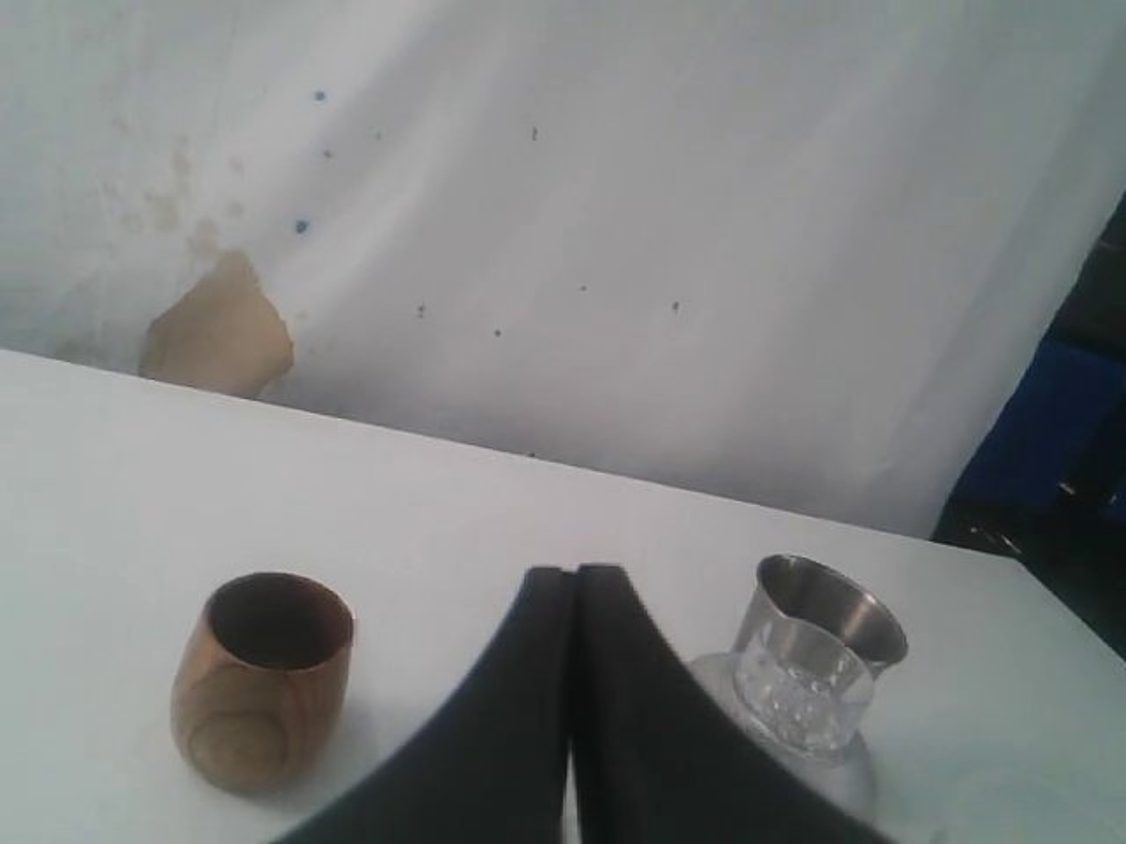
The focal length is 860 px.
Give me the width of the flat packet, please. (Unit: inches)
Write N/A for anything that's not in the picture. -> N/A
Please work out how wide the small round-bellied brown wooden cup is. (Unit: inches)
Write N/A for anything that's not in the picture. -> about 3.0 inches
